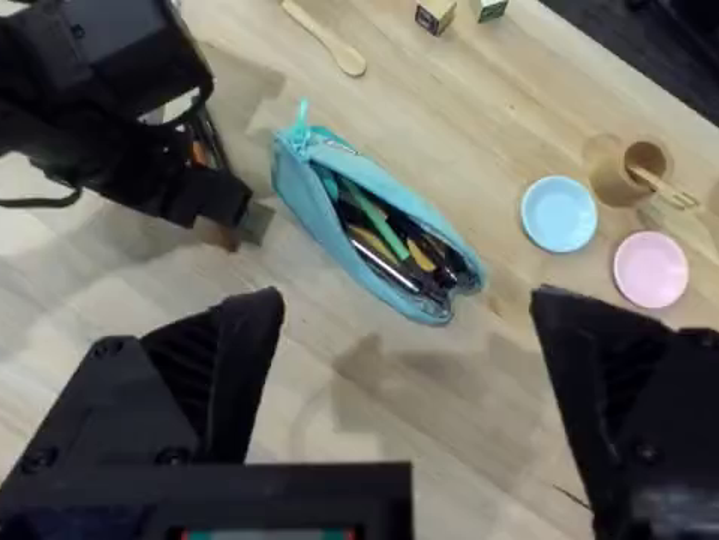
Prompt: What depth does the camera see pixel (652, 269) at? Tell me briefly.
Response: About 54.1cm.

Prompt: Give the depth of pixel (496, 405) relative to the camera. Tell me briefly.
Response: Around 52.9cm.

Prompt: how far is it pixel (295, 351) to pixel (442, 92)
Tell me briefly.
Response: Somewhere around 30.6cm.

